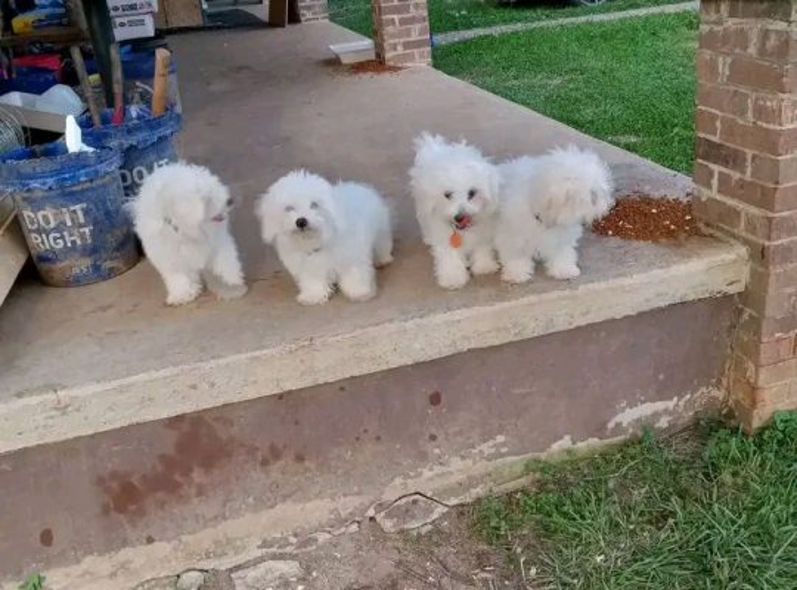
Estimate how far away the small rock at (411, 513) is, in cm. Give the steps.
Edges: (380, 527), (447, 505)
Physical span ≈ 24.2 cm
Span in pixels = √((447 − 380)² + (527 − 505)²) = 71 px
Focal length ≈ 860 px
Distance from the camera = focal length × physical span ÷ span in pixels = 860 × 24.2 ÷ 71 = 293.1 cm
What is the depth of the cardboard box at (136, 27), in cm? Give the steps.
Edges: (113, 30), (154, 24)
Physical span ≈ 36.2 cm
Span in pixels = √((154 − 113)² + (30 − 24)²) = 41 px
Distance from the camera = focal length × physical span ÷ span in pixels = 860 × 36.2 ÷ 41 = 759.3 cm
